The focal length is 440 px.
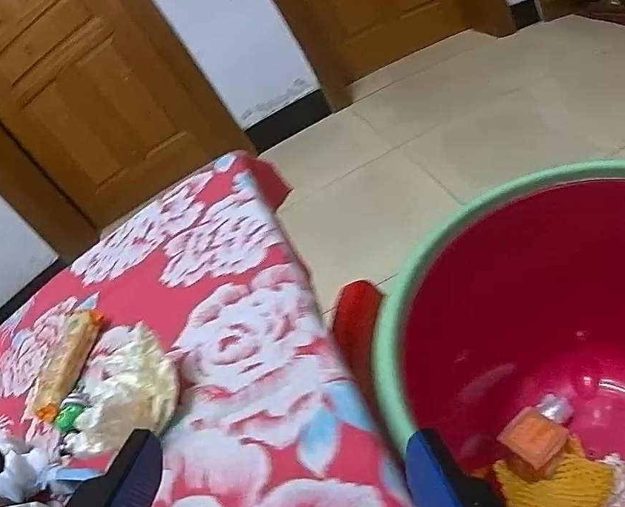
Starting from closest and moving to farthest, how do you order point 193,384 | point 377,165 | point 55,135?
point 193,384 < point 377,165 < point 55,135

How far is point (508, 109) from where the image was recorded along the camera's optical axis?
1300mm

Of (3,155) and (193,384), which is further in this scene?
(3,155)

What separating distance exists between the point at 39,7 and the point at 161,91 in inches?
26.97

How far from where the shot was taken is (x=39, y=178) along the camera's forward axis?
1.755 metres

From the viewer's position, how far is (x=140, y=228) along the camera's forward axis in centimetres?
43.0

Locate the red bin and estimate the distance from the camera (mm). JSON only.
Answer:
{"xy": [590, 353], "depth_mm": 371}

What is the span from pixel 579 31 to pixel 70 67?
219.4 centimetres

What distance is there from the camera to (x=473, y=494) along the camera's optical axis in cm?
7.8

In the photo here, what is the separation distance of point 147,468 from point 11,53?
2.059 meters

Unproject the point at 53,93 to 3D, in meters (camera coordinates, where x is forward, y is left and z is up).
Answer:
(1.609, 1.096, 0.743)

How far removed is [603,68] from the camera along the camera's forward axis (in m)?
1.266

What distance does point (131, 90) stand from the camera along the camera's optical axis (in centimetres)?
169.8

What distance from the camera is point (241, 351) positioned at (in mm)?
237

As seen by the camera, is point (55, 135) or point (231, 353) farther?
point (55, 135)

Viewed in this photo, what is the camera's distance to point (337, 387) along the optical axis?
193mm

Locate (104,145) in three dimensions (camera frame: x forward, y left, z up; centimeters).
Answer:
(181.4, 92.5, 52.1)

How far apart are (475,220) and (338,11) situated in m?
1.791
